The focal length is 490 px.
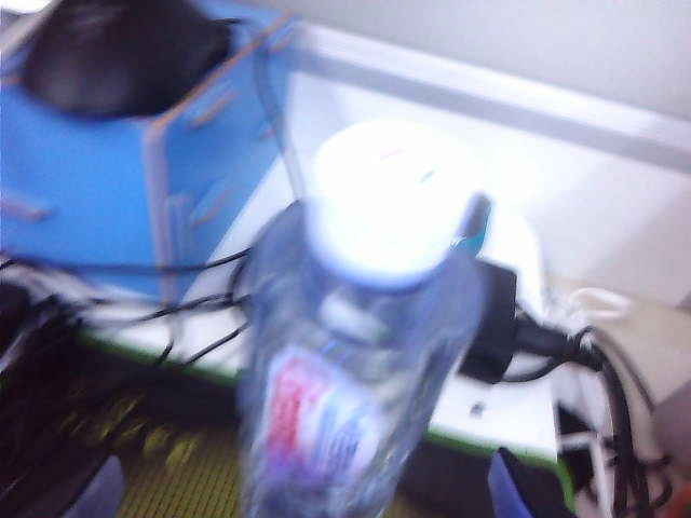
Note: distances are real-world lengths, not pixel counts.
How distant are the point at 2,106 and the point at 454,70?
293 millimetres

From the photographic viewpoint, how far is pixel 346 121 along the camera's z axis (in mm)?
415

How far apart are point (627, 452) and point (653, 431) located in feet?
0.257

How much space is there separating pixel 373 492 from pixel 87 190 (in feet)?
0.639

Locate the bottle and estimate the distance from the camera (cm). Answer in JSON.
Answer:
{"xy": [346, 398], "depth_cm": 11.0}

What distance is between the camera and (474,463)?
9.75 inches

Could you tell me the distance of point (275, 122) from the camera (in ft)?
1.216

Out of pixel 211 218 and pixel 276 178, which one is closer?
pixel 211 218

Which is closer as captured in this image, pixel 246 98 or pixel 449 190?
pixel 449 190

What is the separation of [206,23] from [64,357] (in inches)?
7.47

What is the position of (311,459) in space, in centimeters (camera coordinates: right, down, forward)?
(-1.1, 5.3, 13.0)

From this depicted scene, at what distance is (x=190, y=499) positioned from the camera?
218 mm

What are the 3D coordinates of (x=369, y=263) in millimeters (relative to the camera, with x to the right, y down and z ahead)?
(4, 1, 101)

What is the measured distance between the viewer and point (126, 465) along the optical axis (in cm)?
22.4

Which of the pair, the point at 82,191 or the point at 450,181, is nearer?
the point at 450,181

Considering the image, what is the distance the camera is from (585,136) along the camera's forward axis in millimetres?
378

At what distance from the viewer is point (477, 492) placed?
0.237 metres

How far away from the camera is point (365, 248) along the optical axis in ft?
0.326
